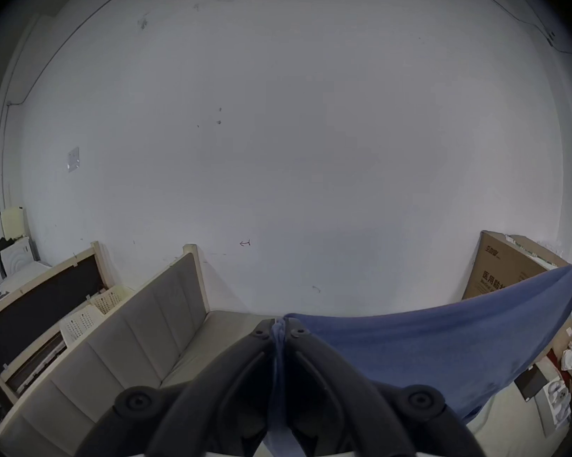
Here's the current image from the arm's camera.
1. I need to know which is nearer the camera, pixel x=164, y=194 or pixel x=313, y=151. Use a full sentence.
Of pixel x=313, y=151 and pixel x=164, y=194, the one nearer the lens is pixel x=313, y=151.
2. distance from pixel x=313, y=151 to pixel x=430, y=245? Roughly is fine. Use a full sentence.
The distance from pixel x=313, y=151 to pixel x=430, y=245 is 691 mm.
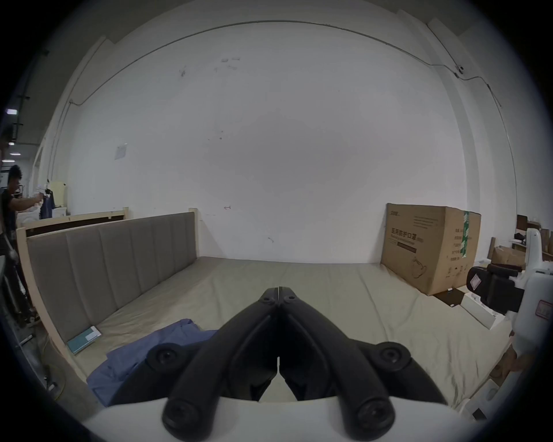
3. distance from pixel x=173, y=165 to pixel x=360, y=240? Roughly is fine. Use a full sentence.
The distance from pixel x=173, y=165 to pixel x=360, y=240 is 1649 mm.
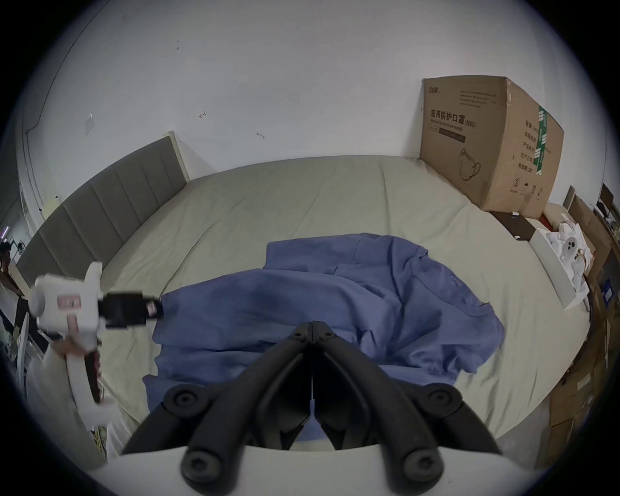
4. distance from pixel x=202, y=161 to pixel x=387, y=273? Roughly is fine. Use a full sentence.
The distance from pixel x=202, y=161 to pixel x=387, y=273 is 1228 mm.
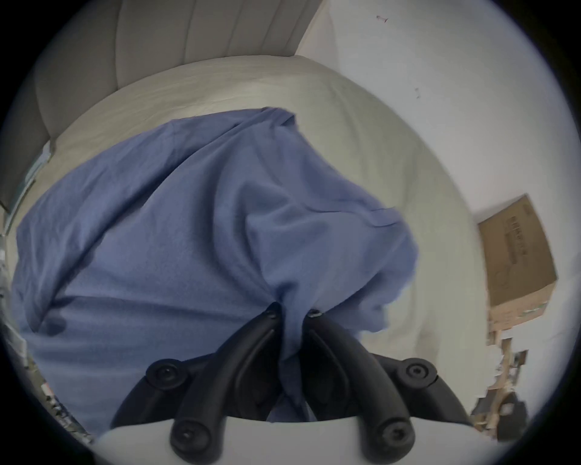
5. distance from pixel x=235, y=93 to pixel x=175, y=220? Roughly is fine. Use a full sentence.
The distance from pixel x=235, y=93 to pixel x=175, y=220 is 214 mm.
